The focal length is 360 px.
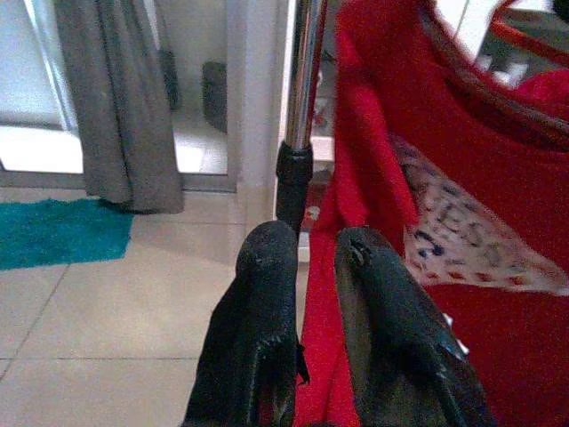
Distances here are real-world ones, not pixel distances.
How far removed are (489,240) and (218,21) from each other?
1.013m

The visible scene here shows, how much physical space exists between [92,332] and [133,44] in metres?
0.714

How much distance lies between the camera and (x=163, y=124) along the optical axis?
101.3 centimetres

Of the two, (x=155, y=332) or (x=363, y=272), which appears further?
(x=155, y=332)

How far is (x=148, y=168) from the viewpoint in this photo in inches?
42.15

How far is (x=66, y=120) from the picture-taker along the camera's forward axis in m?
1.225

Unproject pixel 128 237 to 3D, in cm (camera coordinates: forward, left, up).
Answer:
(112.8, 49.7, -7.6)

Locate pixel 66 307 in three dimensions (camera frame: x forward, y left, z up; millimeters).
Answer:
(920, 566, -242)

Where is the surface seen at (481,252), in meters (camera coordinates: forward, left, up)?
(0.308, -0.167, -0.034)

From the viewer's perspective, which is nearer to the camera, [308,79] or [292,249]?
[292,249]

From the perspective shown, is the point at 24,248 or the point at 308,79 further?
the point at 24,248

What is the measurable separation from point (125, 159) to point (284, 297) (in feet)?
3.606

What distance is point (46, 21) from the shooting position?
1.026 m

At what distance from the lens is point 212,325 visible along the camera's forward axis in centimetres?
6.6

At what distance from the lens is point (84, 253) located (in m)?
1.061

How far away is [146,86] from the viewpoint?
3.101 feet

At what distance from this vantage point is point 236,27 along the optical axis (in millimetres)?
1012

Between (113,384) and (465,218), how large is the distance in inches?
31.85

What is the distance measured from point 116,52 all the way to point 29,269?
2.097 ft

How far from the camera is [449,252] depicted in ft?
1.069

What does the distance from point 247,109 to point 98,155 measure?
44.8 cm

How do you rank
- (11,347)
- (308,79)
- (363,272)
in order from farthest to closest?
(11,347) > (308,79) > (363,272)

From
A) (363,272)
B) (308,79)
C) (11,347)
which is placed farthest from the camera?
(11,347)
